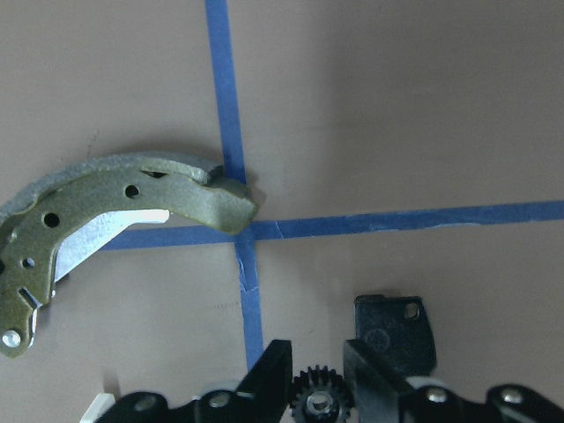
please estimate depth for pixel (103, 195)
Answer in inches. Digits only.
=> 7.4
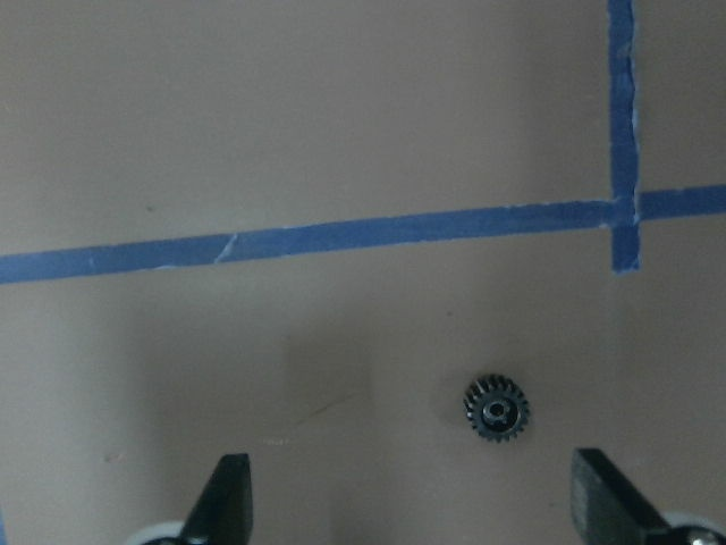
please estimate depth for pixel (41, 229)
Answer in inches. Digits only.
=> 7.2
